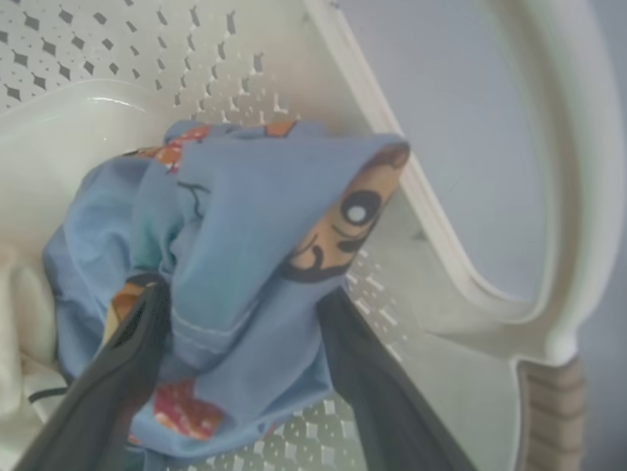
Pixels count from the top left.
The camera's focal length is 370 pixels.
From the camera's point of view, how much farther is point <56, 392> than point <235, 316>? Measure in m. 0.056 m
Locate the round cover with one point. No round cover visible
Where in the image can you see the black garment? No black garment visible
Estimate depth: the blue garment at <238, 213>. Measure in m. 0.056 m
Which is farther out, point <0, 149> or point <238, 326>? Point <0, 149>
